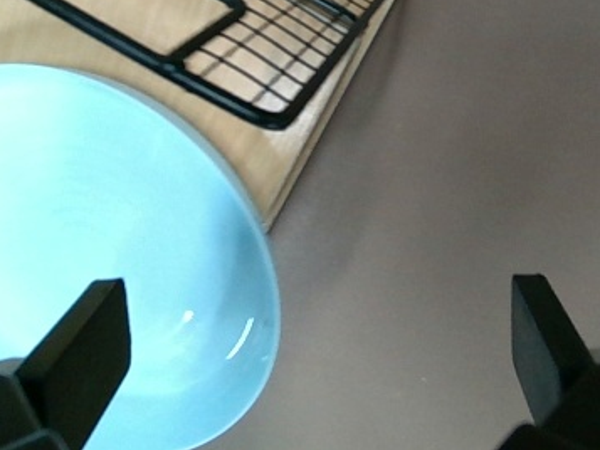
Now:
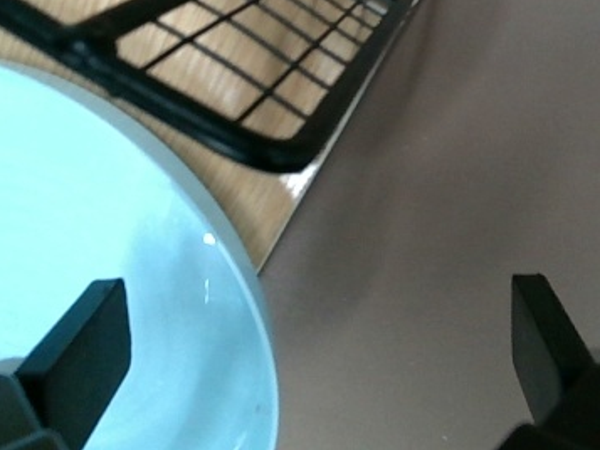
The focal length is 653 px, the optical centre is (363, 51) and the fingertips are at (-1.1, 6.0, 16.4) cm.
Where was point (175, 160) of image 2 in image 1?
[201, 138]
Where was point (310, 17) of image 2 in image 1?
[293, 39]
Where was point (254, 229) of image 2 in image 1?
[259, 188]
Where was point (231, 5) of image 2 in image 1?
[243, 35]
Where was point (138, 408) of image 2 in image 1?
[177, 332]
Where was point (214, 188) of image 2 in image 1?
[229, 159]
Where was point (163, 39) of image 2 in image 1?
[207, 59]
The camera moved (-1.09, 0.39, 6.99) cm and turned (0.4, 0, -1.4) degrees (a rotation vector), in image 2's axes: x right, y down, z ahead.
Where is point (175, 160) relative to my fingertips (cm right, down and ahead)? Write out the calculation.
In image 1: (201, 138)
Lens distortion: small
Corrected for the turn = (201, 138) rotated by (-0.4, 0, 1.4) degrees = (199, 139)
Shift in x = 199 − 175 = 24 px
Pixels from centre = 199 − 363 = -164 px
Depth = (focal length × move right − pixels from centre × move ahead) ÷ shift = (653 × (-1.09) − (-164) × 6.99) ÷ 24 = (-711.77 − (-1146.36)) ÷ 24 = 434.59 ÷ 24 = 18.1 cm
Right of the camera = (x − centre x) × depth ÷ focal length = (175 − 363) × 18.1 ÷ 653 = -5.2 cm
Down from the camera = (y − centre y) × depth ÷ focal length = (160 − 51) × 18.1 ÷ 653 = 3.0 cm
From the fingertips = (right, down, depth) − fingertips = (-5.2, 3.0, 18.1) − (-1.1, 6.0, 16.4) = (-4.1, -3.0, 1.7) cm
Between the fingers? no
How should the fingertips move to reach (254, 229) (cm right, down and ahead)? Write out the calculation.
In image 1: (259, 188)
Lens distortion: small
Corrected for the turn = (259, 188) rotated by (-0.4, 0, 1.4) degrees = (255, 190)
Shift in y = 190 − 229 = -39 px
Pixels from centre = 190 − 51 = 139 px
Depth = (focal length × move down − pixels from centre × move ahead) ÷ shift = (653 × 0.39 − 139 × 6.99) ÷ (-39) = (254.67 − 971.61) ÷ (-39) = -716.94 ÷ (-39) = 18.4 cm
Right of the camera = (x − centre x) × depth ÷ focal length = (254 − 363) × 18.4 ÷ 653 = -3.1 cm
Down from the camera = (y − centre y) × depth ÷ focal length = (229 − 51) × 18.4 ÷ 653 = 5.0 cm
From the fingertips = (right, down, depth) − fingertips = (-3.1, 5.0, 18.4) − (-1.1, 6.0, 16.4) = (-2.0, -1.0, 2.0) cm
Between the fingers? no
